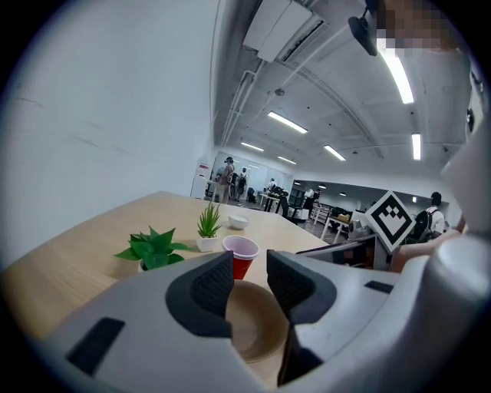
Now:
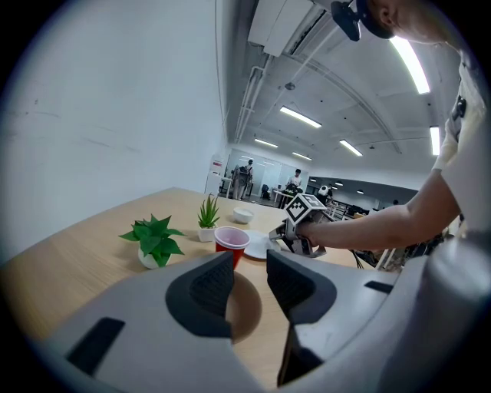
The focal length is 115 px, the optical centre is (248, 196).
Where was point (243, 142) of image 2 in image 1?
[229, 145]
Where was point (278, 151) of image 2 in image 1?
[263, 155]
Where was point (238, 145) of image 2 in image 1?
[224, 148]
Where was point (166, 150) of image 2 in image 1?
[155, 151]
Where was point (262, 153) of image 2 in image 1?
[248, 157]
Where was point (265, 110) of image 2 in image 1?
[253, 114]
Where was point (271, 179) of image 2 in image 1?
[256, 182]
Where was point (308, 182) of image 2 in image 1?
[292, 185]
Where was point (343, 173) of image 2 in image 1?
[326, 176]
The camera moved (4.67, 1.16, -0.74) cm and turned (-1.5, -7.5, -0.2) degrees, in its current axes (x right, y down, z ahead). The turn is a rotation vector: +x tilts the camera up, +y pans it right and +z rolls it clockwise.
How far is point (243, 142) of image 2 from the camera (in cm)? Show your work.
Match in image 1: (229, 145)
Lens distortion: small
Without the rotation = (229, 145) rotated by (1.5, 7.5, 0.2) degrees = (244, 142)
Parallax in x = 244 − 243 = 1 px, too small to triangulate
Depth by eye ≈ 499.5 cm
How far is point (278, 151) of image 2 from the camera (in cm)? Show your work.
Match in image 1: (263, 155)
Lens distortion: small
Without the rotation = (263, 155) rotated by (1.5, 7.5, 0.2) degrees = (279, 151)
Parallax in x = 279 − 278 = 1 px, too small to triangulate
Depth by eye ≈ 525.7 cm
